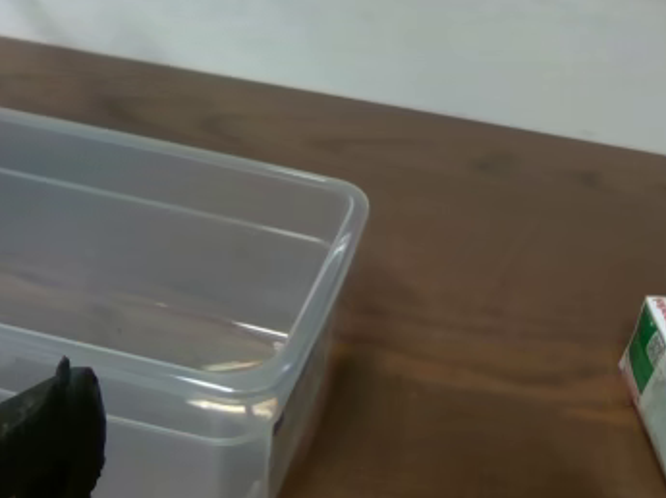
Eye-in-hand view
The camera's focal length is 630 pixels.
Operator: Gust hitting the container at (139,255) on its centre-facing side: would it move right or left in the photo? Return JSON.
Robot: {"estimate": "left"}
Operator: Which side of the photo is the container at (139,255) not on, left or right? Return JSON.
Robot: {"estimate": "right"}
